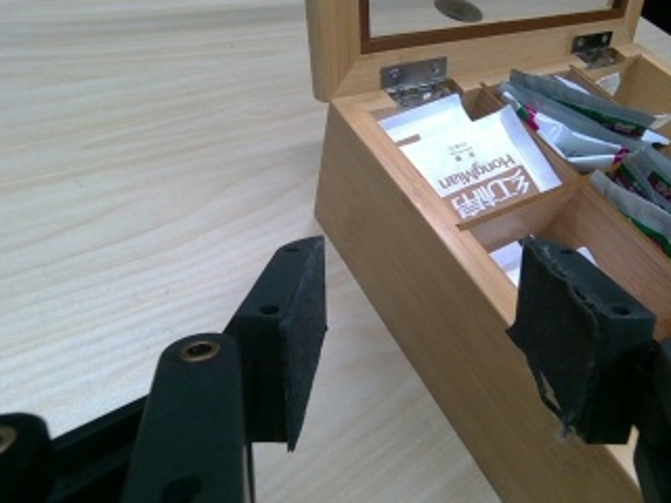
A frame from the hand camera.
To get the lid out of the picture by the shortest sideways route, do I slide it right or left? right
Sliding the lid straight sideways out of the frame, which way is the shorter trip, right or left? right
